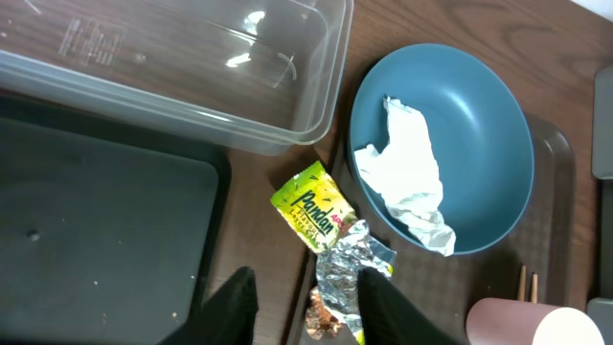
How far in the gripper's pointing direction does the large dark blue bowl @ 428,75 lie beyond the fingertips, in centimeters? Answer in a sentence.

Moving straight along its axis, the tool tip reaches the level of the large dark blue bowl @ 428,75 after 27.5 centimeters.

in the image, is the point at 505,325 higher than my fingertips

No.

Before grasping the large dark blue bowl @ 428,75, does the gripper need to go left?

no

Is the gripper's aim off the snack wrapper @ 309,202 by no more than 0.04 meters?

no

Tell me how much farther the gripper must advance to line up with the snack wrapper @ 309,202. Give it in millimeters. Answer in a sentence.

The snack wrapper @ 309,202 lies ahead of the gripper tips, along the gripper axis, by 161 millimeters.

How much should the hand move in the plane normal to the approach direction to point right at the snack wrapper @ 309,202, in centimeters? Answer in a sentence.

Aligning the claw with the snack wrapper @ 309,202 in the gripper's own frame takes 0.1 centimeters to the right and 7.0 centimeters down.

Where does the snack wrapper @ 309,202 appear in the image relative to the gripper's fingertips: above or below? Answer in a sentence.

In the image, the snack wrapper @ 309,202 is above the gripper's fingertips.

